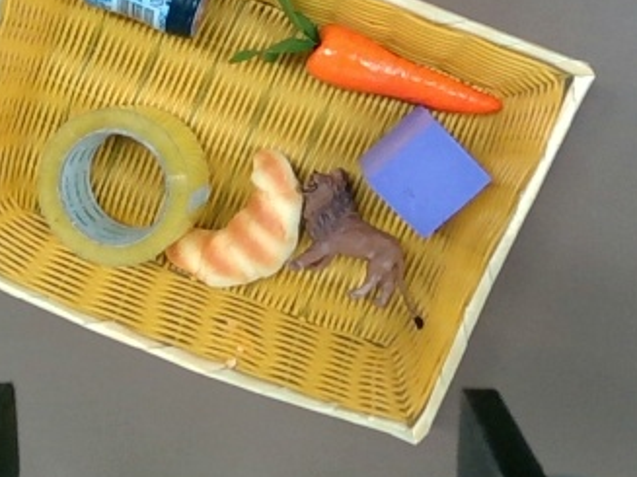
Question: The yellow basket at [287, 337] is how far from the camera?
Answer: 569 mm, roughly.

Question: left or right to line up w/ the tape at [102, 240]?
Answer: The answer is left.

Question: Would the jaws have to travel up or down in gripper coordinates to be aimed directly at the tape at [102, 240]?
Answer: In the gripper's frame, the vertical direction toward the tape at [102, 240] is down.

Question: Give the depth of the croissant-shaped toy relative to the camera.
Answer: It's 546 mm away.

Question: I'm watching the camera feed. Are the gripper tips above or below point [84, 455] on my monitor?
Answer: In the image, the gripper tips are above point [84, 455].

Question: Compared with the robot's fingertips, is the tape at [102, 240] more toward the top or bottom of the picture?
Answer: The tape at [102, 240] is nearer the top of the picture than the robot's fingertips.

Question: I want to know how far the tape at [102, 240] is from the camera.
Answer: About 530 mm.

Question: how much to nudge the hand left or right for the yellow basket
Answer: 9 mm to the right, roughly.

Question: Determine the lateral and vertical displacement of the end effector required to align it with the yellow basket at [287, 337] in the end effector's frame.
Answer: It's 9 mm to the right and 142 mm down.

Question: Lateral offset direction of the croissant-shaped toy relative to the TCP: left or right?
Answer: From what I can see, left.

